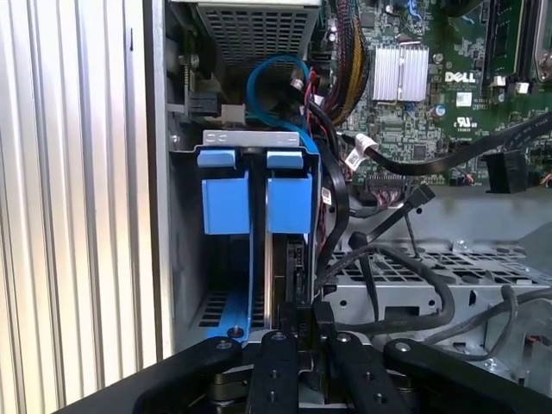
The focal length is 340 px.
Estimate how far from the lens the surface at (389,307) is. 234 mm
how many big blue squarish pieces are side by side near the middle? two of them
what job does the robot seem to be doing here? it seems to be working on parts inside an open dell computer.
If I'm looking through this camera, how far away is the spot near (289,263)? 171 mm
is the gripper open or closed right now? looks closed, or nearly so
